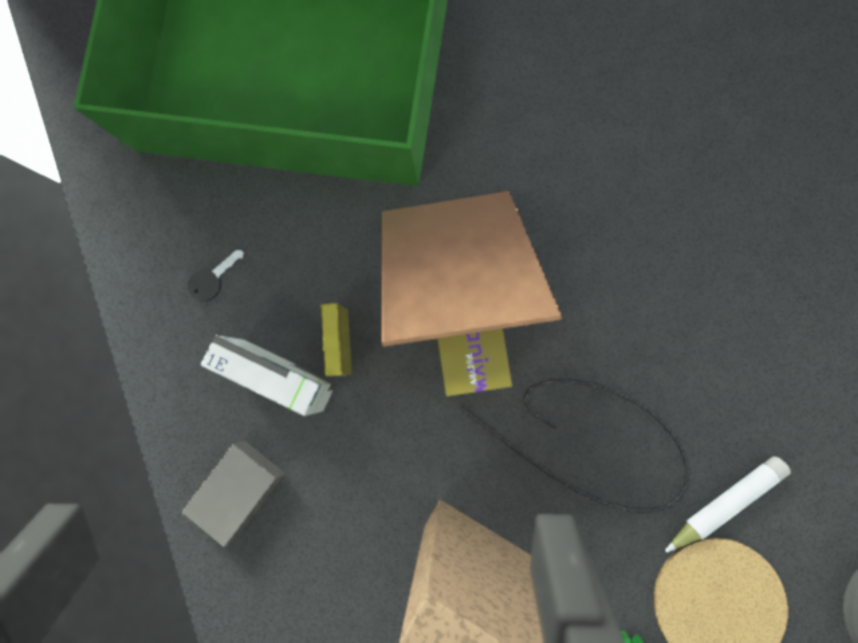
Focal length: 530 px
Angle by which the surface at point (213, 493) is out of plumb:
90 deg
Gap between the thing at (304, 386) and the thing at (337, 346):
6 millimetres
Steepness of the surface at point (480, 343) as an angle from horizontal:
0 deg
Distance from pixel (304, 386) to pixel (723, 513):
319 millimetres
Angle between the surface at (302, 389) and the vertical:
90 deg
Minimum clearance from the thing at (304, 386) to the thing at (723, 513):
281 millimetres
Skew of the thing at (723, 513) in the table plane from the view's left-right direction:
36 deg
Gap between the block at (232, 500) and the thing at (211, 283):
119 millimetres
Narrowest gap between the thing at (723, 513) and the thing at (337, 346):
273 millimetres
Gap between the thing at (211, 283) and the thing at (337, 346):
89 millimetres
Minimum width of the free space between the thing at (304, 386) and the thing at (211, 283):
45 millimetres
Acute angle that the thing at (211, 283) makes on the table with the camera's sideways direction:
32 deg
